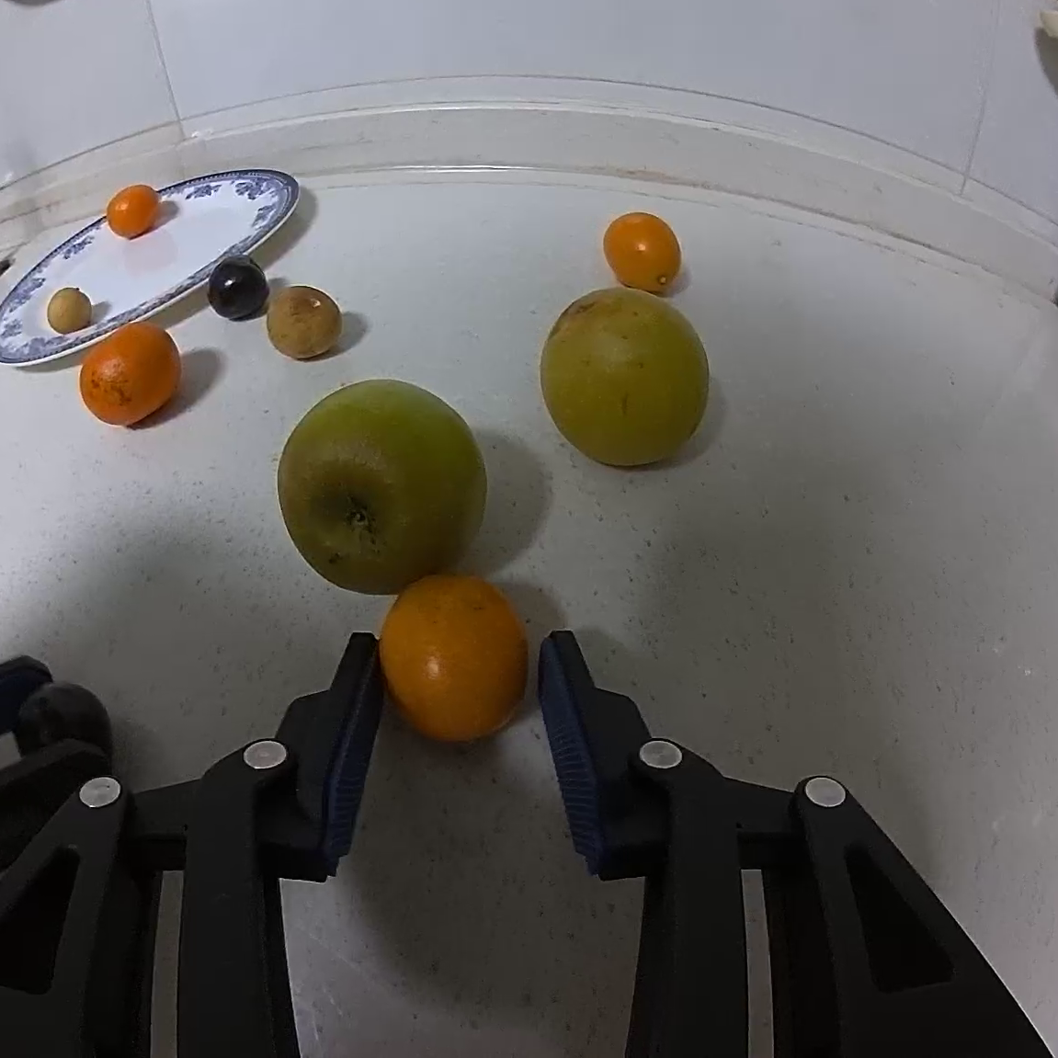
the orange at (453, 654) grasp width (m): 0.03
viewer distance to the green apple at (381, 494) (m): 0.11
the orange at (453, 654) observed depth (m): 0.10
